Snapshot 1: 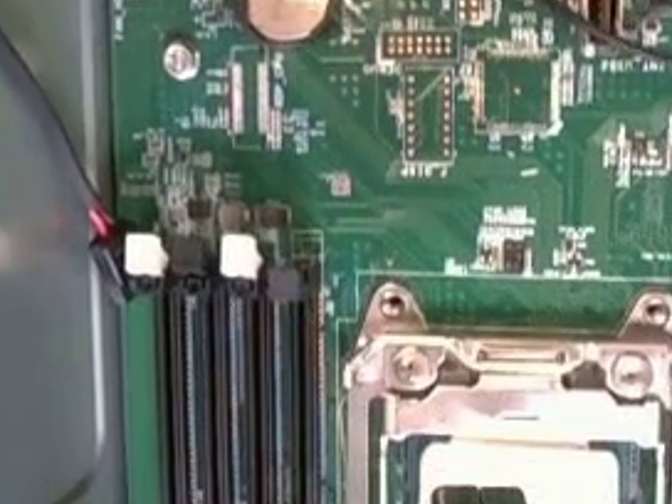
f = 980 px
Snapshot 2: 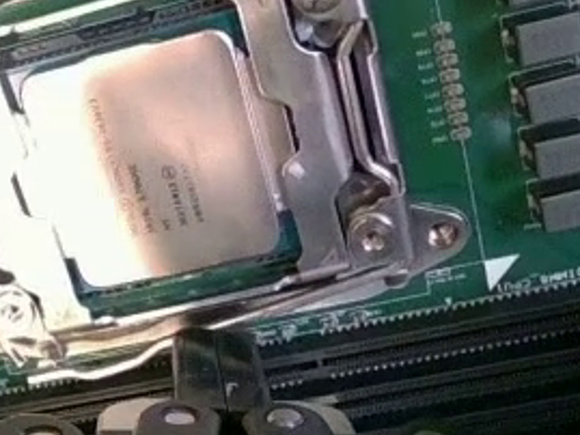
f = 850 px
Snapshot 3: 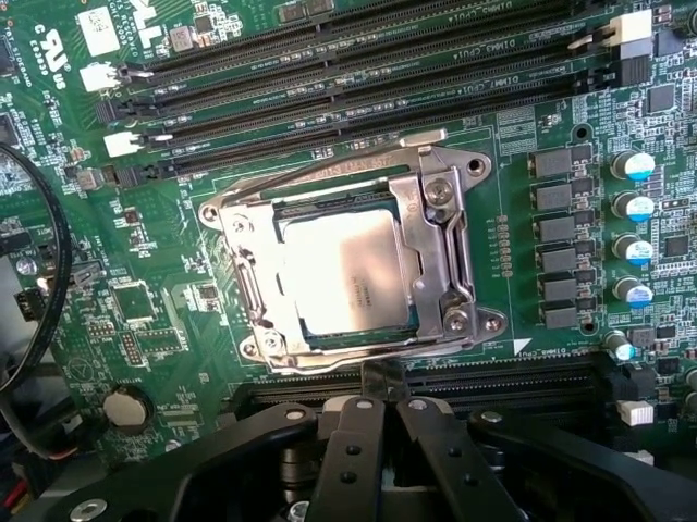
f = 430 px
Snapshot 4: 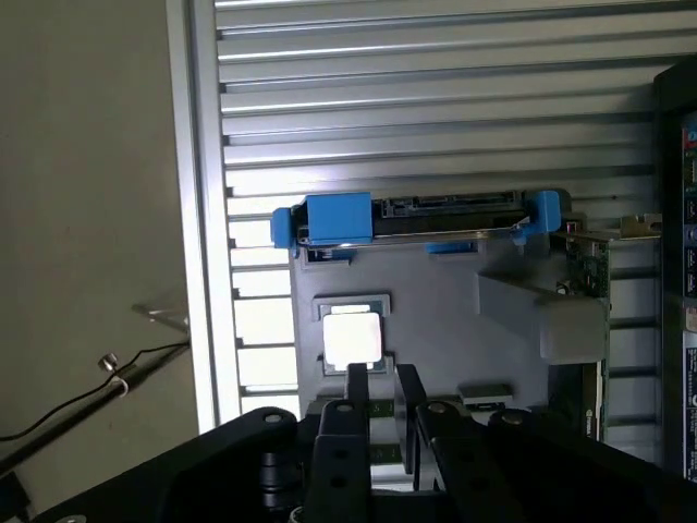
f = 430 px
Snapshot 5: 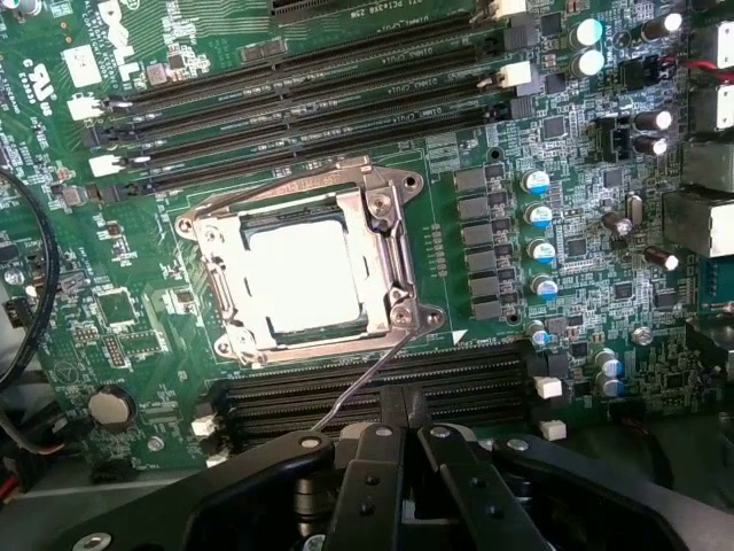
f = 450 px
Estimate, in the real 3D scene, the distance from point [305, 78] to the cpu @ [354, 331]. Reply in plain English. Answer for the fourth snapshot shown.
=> Between point [305, 78] and the cpu @ [354, 331], the distance is 19.3 cm.
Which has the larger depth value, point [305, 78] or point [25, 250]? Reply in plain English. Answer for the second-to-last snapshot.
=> Comparing point [25, 250] and point [305, 78], the more distant object is point [25, 250].
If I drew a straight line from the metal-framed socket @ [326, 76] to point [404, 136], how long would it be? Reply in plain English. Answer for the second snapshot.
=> As the crow flies, the metal-framed socket @ [326, 76] to point [404, 136] is 2.1 cm.
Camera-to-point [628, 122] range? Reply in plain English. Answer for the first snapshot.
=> In camera coordinates, point [628, 122] has a depth of 19.9 cm.
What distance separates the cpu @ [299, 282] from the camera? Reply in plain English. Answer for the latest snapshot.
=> Relative to the camera, the cpu @ [299, 282] sits at a depth of 18.1 cm.
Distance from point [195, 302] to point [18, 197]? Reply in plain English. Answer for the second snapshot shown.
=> In the real scene, point [18, 197] and point [195, 302] are separated by 3.9 cm, point to point.
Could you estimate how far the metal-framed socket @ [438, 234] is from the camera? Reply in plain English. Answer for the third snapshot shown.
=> Seen from the camera, the metal-framed socket @ [438, 234] lies at a depth of 13.9 cm.
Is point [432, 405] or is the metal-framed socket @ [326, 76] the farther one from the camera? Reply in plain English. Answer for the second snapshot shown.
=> Of point [432, 405] and the metal-framed socket @ [326, 76], the one farther from the camera is point [432, 405].
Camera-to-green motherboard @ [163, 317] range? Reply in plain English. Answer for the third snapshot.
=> The camera sees the green motherboard @ [163, 317] at a depth of 17.5 cm.
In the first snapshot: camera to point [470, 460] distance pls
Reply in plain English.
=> Along the camera's viewing axis, point [470, 460] is 20.8 cm out.
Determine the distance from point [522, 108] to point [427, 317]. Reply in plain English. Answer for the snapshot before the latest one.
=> The distance separating point [522, 108] and point [427, 317] is roughly 17.2 cm.
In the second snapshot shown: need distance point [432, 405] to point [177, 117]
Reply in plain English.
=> The distance from point [432, 405] to point [177, 117] is 7.8 cm.
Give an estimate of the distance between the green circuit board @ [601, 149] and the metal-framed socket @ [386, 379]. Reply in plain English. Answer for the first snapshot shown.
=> The straight-line distance between the green circuit board @ [601, 149] and the metal-framed socket @ [386, 379] is 6.8 cm.
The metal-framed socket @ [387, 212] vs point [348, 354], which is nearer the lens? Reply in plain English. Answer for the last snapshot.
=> Comparing how far the metal-framed socket @ [387, 212] and point [348, 354] are from the camera, the nearer is the metal-framed socket @ [387, 212].
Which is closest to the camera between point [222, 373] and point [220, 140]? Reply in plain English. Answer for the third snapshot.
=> Out of point [222, 373] and point [220, 140], closest to the camera is point [220, 140].
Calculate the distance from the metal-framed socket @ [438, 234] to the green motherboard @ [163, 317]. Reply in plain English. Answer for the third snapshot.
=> The straight-line distance between the metal-framed socket @ [438, 234] and the green motherboard @ [163, 317] is 11.5 cm.
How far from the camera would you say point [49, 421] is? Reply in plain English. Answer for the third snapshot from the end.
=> Point [49, 421] has a depth from the camera of 20.6 cm.
